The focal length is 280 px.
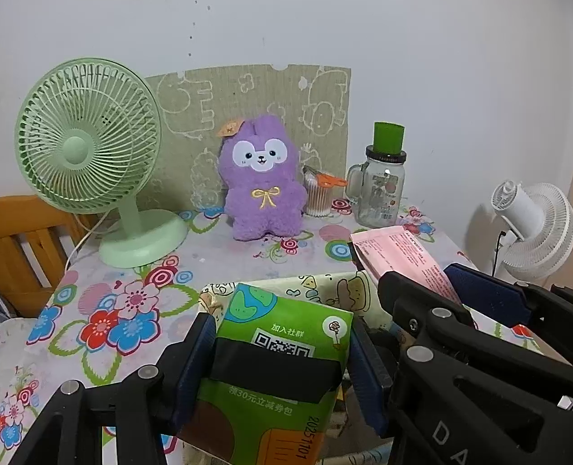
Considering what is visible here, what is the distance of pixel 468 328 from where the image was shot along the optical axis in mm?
68

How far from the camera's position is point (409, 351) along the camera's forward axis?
0.061 metres

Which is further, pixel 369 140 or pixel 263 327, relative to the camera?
pixel 369 140

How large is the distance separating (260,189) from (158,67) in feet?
1.007

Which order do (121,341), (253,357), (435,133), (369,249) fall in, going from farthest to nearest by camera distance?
(435,133), (121,341), (369,249), (253,357)

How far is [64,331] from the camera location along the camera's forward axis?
0.268m

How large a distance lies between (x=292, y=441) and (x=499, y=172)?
2.917 ft

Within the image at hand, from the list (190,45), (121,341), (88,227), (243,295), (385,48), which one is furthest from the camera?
(88,227)

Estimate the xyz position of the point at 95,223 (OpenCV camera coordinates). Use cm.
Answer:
(-42.3, -2.5, 51.3)

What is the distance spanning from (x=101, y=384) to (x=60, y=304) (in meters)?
0.181

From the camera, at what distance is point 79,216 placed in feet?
1.547

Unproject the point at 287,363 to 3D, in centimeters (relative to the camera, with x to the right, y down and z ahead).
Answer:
(0.1, 4.7, 9.2)

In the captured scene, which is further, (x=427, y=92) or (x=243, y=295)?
(x=427, y=92)

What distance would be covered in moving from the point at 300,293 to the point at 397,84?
19.73 inches

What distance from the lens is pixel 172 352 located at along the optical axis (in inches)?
3.18

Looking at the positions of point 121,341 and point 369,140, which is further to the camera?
point 369,140

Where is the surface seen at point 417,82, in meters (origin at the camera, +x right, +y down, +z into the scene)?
(0.285, -0.328, 0.492)

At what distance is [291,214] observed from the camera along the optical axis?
45.2 cm

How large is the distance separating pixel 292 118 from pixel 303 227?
0.696 feet

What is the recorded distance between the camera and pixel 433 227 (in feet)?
1.635

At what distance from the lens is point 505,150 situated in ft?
1.978

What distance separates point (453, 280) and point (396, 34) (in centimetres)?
54.7

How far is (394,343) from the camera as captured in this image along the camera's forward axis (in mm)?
244
